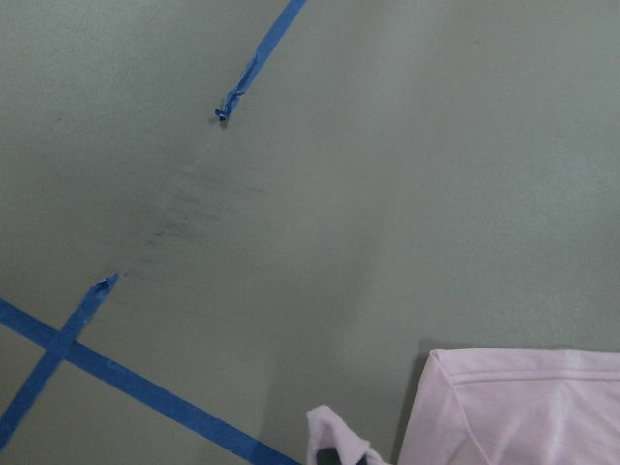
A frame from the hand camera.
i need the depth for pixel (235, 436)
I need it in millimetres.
215 mm

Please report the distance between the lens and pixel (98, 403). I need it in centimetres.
21.6 cm

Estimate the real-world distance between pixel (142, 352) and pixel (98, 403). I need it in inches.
1.2 in

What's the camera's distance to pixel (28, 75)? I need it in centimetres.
27.4 cm

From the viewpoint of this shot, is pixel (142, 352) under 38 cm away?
yep

